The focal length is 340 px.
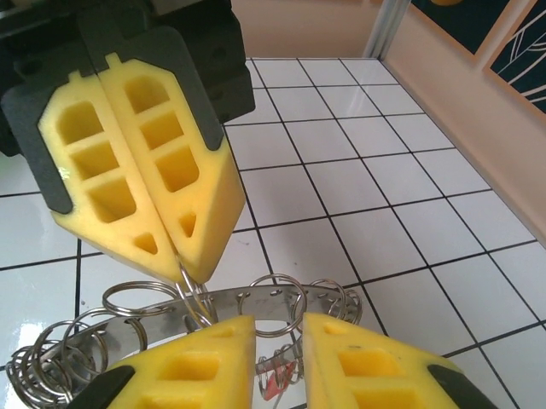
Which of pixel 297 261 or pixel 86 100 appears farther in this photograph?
pixel 297 261

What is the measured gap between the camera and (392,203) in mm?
486

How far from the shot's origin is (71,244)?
0.366m

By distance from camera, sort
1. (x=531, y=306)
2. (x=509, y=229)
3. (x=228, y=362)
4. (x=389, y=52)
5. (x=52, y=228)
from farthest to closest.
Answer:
1. (x=389, y=52)
2. (x=509, y=229)
3. (x=531, y=306)
4. (x=52, y=228)
5. (x=228, y=362)

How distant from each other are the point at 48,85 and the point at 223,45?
0.215ft

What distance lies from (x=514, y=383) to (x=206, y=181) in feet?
1.379

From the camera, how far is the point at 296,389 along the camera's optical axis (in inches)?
12.33

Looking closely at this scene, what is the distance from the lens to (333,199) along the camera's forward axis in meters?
0.471

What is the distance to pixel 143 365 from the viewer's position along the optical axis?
0.212 ft

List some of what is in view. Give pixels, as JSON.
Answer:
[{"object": "keyring", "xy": [230, 300]}, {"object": "thin wire split ring", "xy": [192, 294]}]

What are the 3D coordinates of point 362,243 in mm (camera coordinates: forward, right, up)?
(432, 115, -45)

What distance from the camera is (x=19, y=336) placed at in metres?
0.302

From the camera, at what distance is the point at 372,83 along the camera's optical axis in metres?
0.694

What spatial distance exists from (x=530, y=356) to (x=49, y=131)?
483 mm

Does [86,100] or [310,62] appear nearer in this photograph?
[86,100]

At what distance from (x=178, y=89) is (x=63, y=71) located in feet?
0.107

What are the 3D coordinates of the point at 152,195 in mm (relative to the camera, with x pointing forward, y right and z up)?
(90, -32, 3)

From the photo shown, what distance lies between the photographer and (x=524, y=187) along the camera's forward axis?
53.8cm
